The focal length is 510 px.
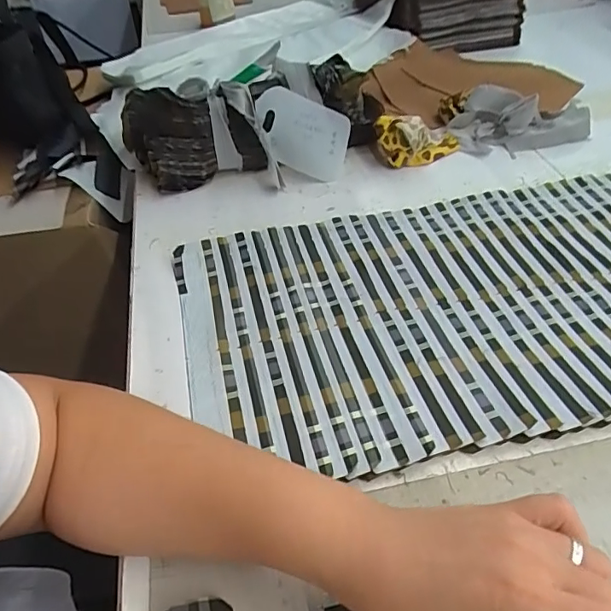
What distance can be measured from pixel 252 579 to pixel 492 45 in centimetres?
73.3

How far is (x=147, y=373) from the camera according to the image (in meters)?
0.393

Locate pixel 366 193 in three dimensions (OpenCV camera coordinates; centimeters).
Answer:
(6.4, -11.8, 53.6)

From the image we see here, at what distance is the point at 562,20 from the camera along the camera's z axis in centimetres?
72.6

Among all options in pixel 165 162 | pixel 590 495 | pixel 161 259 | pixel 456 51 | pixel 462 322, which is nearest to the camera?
pixel 590 495

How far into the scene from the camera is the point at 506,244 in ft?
1.511

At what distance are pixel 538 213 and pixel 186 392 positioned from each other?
0.358 metres

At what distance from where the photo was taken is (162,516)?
0.259 meters

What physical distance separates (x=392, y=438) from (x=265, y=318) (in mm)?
141

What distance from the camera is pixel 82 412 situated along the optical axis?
0.290 m

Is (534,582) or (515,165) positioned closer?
(534,582)

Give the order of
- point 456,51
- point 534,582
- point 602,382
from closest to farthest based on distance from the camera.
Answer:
point 534,582, point 602,382, point 456,51

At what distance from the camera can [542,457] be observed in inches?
12.96

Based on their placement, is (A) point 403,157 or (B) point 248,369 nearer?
(B) point 248,369

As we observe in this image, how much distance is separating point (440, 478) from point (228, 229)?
0.966ft

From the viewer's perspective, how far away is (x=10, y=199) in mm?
592

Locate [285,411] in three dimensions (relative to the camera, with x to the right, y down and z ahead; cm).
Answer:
(-1.4, 7.5, 35.9)

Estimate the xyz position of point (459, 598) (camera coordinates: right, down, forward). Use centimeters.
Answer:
(6.0, 11.4, 19.9)

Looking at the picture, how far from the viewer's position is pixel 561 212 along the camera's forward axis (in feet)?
1.579

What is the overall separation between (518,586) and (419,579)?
0.038 m

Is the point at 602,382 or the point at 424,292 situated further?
the point at 424,292

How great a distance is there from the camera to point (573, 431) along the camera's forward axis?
0.334m

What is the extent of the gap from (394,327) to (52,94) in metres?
0.581
